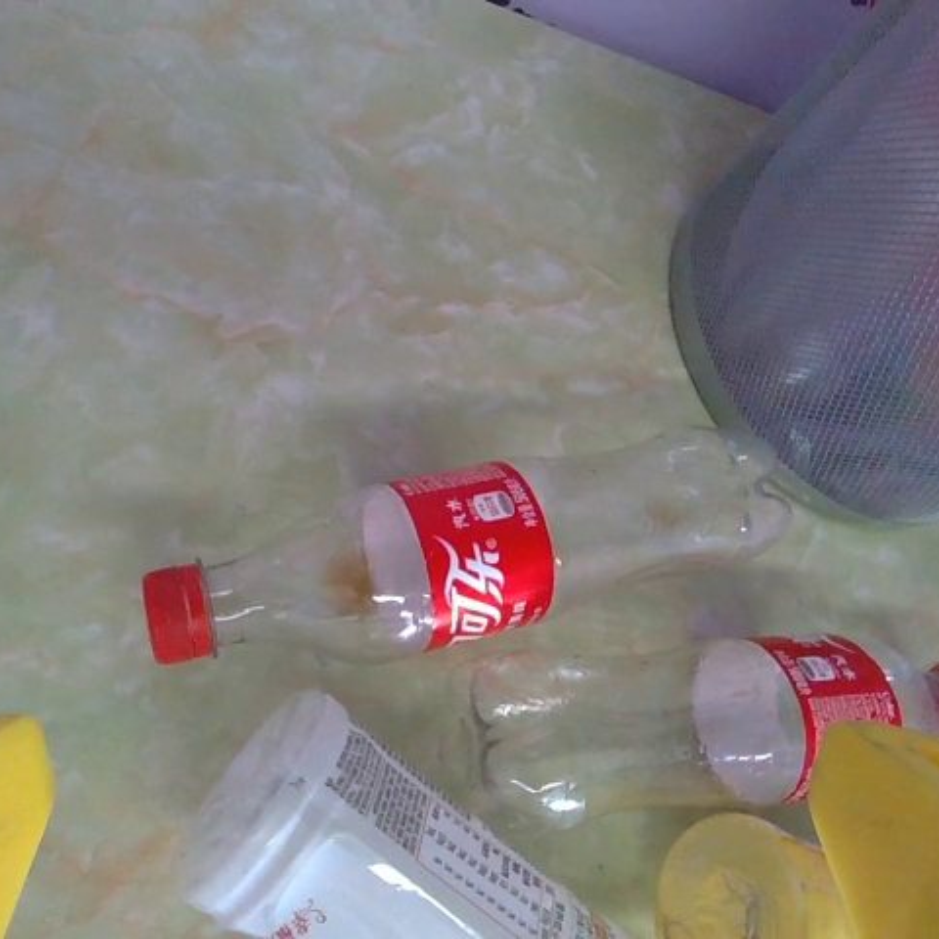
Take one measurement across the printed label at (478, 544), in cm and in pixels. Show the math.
True size ≈ 5.5 cm
Edge pixels: (462, 471), (498, 631)
Size in pixels = √((498 - 462)² + (631 - 471)²) = 164 px
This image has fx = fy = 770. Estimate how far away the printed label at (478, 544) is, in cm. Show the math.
Depth = focal length × true size / size in pixels = 770 × 5.5 / 164 = 25.8 cm
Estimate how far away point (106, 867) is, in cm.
24.4
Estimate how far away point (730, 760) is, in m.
0.269
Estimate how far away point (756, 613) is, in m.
0.348
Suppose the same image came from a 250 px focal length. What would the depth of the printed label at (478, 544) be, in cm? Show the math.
Depth = focal length × true size / size in pixels = 250 × 5.5 / 164 = 8.4 cm
